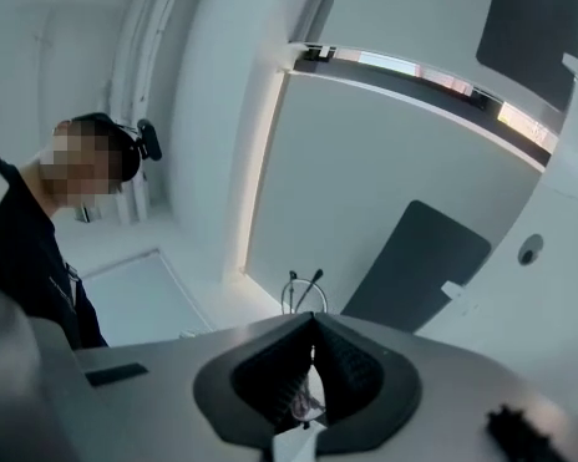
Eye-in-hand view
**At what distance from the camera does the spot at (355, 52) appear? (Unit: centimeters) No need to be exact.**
Estimated at 59 cm.

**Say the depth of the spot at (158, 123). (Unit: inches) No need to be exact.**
I'd say 47 in.

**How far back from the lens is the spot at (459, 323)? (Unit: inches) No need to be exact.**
Roughly 12 in from the viewpoint.

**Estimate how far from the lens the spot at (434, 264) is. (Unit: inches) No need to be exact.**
Estimated at 16 in.

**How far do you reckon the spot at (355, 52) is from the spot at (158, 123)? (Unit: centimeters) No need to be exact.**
It comes to 140 cm.

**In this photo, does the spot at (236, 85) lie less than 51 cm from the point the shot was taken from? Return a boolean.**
False

